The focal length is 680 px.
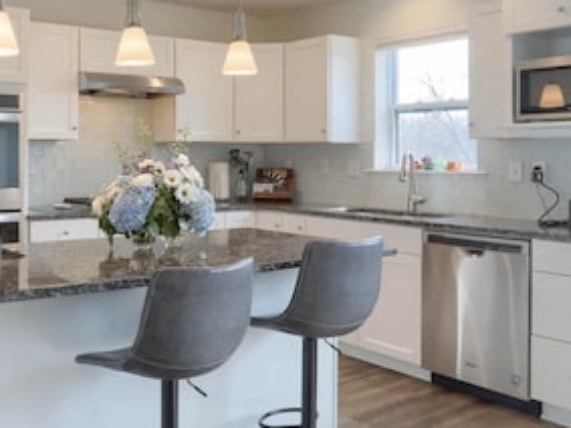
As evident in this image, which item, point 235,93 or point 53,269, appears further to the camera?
point 235,93

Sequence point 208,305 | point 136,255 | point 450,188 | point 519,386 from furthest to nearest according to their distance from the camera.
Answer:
point 450,188
point 519,386
point 136,255
point 208,305

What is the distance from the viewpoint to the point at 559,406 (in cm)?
365

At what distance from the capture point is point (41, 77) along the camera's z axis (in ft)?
13.8

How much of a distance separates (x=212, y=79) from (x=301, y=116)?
722 mm

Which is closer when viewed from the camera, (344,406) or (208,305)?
(208,305)

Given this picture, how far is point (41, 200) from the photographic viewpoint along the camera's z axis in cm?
461

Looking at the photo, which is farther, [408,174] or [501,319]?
[408,174]

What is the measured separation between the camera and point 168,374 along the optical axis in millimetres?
1999

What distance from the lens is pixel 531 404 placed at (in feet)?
12.4

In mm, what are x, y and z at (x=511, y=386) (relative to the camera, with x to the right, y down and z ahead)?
(1100, 857, 3783)

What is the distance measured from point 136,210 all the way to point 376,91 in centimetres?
312

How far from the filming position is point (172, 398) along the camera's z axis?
2.16 m

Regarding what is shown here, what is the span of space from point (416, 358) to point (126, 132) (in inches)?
99.9

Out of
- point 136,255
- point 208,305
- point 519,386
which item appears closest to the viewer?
point 208,305

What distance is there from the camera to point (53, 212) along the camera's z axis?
4.11 meters

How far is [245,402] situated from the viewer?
2.85 meters

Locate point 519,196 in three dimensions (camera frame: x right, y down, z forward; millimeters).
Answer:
(1343, -114, 4369)

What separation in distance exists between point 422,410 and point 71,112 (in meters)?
2.76

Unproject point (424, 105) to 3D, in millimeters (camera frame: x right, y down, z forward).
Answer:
(918, -745, 4879)

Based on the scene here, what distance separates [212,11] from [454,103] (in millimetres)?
2079

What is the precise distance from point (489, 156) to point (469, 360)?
4.21ft

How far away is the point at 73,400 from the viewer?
7.56 ft
